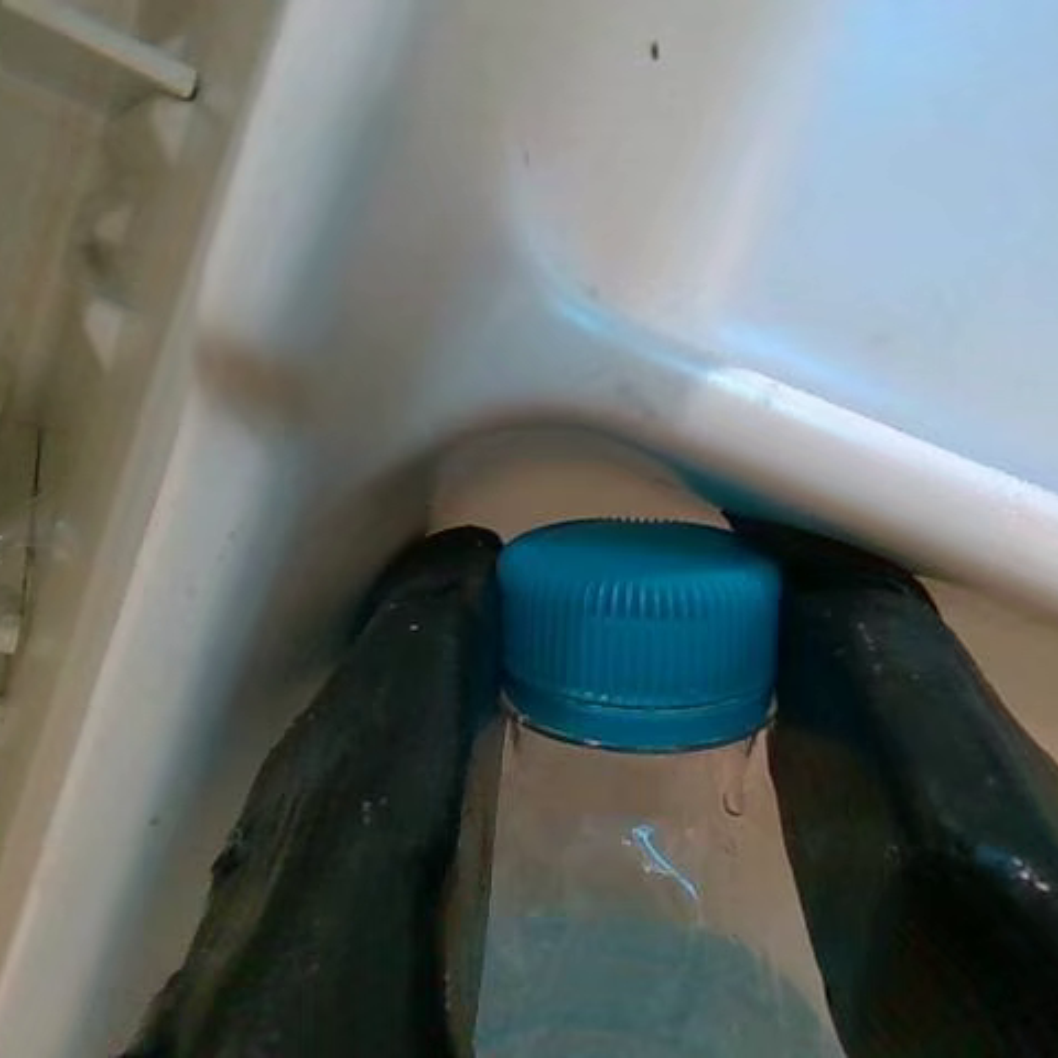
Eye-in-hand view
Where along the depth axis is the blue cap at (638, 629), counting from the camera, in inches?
The camera is 3.1 in from the blue cap at (638, 629).
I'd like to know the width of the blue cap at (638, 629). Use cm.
The blue cap at (638, 629): about 2.6 cm.
